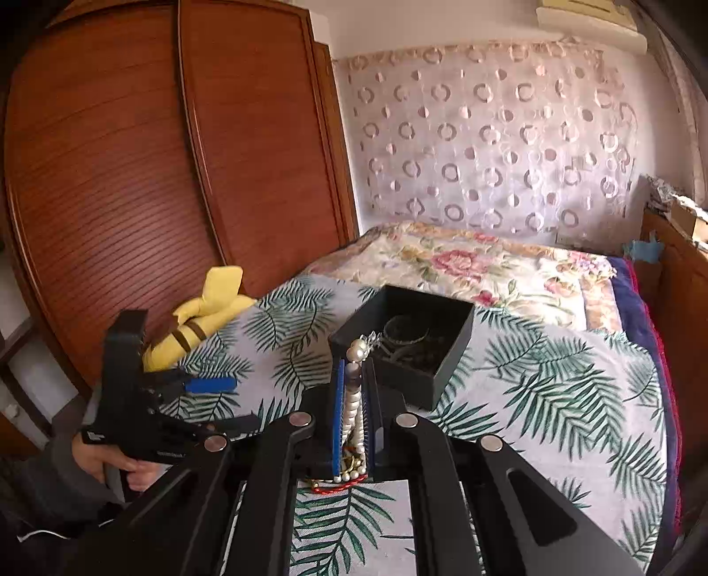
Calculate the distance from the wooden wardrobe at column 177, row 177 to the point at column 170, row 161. Approximately 6.6 cm.
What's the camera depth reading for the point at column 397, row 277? Approximately 107.3 cm.
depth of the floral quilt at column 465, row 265 Its depth is about 110.6 cm.
